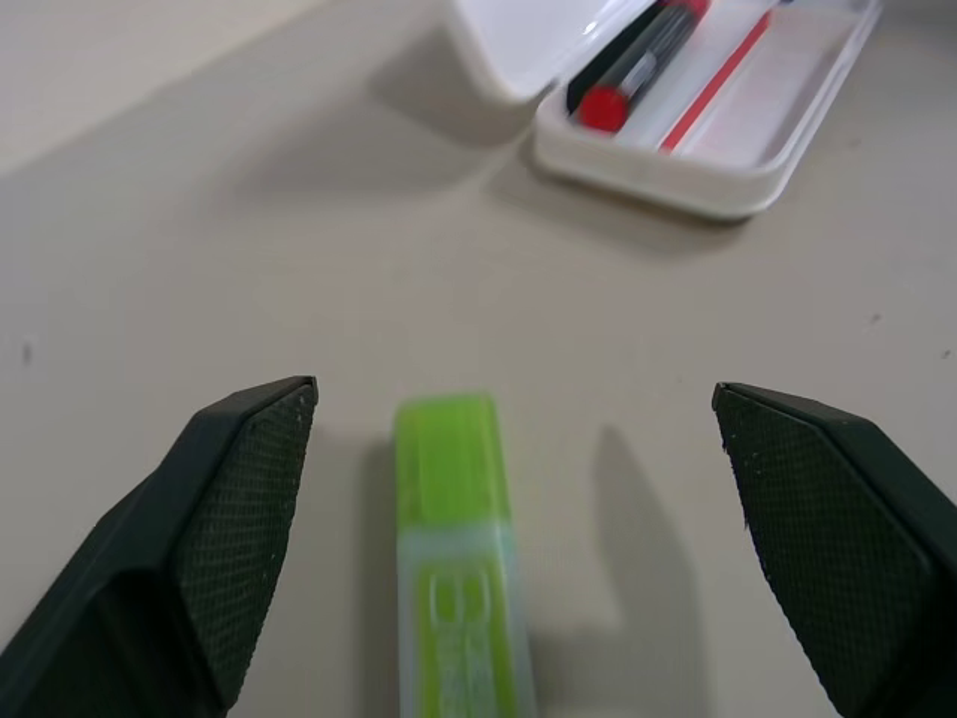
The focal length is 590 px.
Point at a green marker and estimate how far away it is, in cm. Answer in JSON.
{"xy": [464, 636], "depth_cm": 10.3}
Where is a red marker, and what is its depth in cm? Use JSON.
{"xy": [606, 108], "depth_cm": 20.3}
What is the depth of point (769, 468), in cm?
8.5
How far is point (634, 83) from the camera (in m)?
0.21
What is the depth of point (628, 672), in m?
0.11
